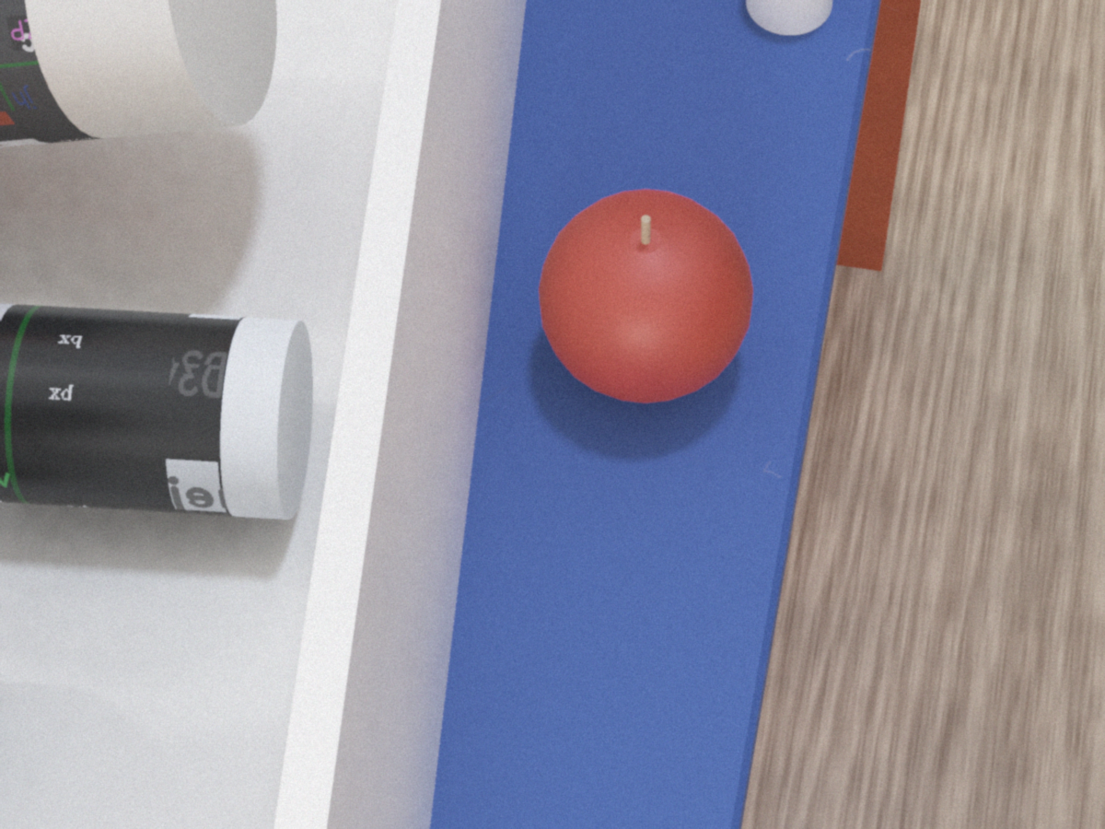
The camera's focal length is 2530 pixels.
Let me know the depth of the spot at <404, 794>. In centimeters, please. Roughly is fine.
60
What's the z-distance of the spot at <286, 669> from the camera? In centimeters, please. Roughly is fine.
68
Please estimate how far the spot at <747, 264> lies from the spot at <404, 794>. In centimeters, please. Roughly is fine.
19
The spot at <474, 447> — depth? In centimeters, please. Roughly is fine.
72
